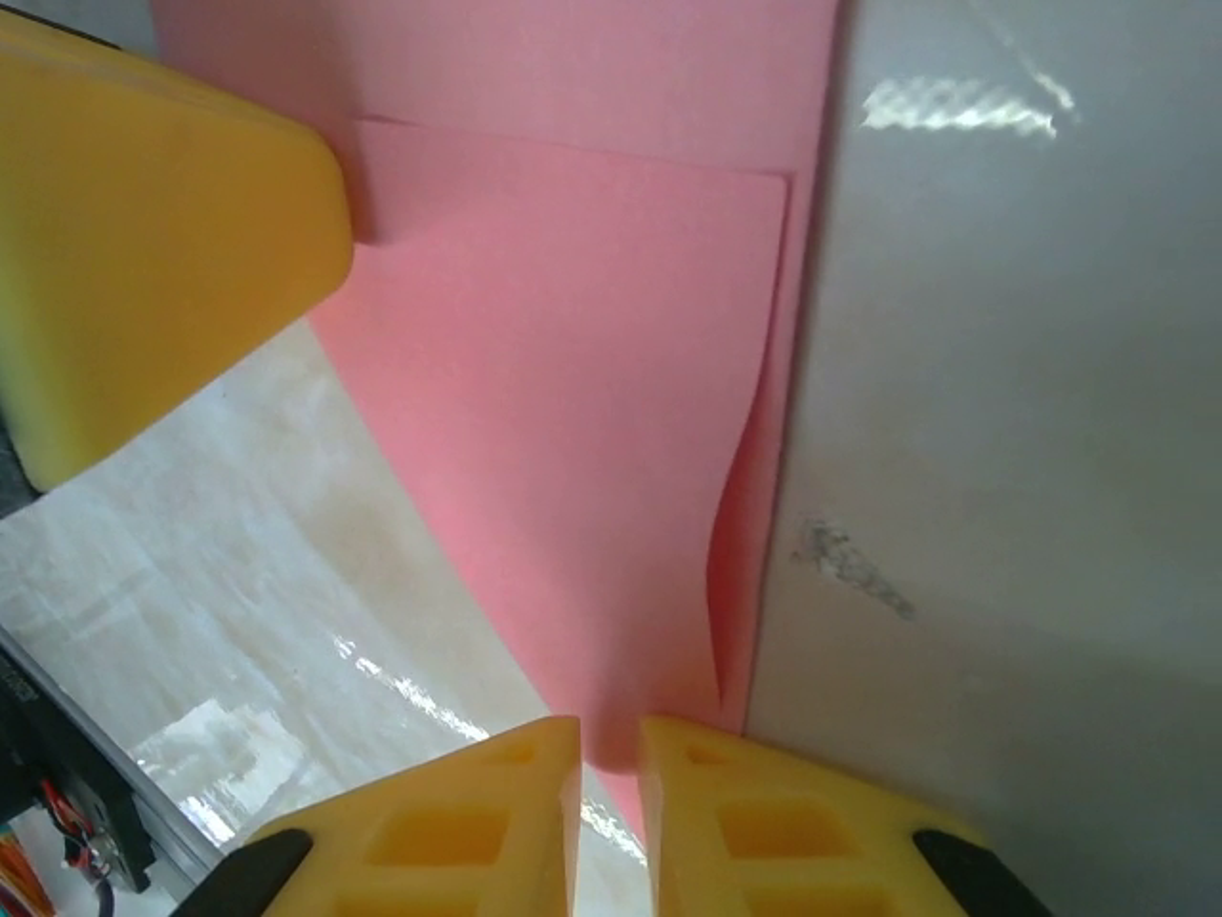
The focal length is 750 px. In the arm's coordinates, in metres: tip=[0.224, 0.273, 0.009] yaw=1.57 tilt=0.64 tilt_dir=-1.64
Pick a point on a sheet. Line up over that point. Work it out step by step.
Sheet: pixel (575, 383)
Going straight down, the gripper lands at: (618, 749)
Offset right in the image ≈ -0.004 m
Offset up in the image ≈ 0.047 m
Image right, in the arm's axes = (cos(yaw), sin(yaw)) = (cos(1.57), sin(1.57)) = (0.001, 1.000)
Image up, in the arm's axes = (-sin(yaw), cos(yaw)) = (-1.000, 0.001)
Move = offset right × image right + offset up × image up = -0.004 × (0.001, 1.000) + 0.047 × (-1.000, 0.001) = (-0.047, -0.004) m
Goal = tip + move = (0.224, 0.273) + (-0.047, -0.004) = (0.177, 0.269) m
Length of the move = √((-0.047)² + (-0.004)²) = 0.047 m
Lined up to begin with (within 0.02 m)? 0.047 ≥ 0.02, so no
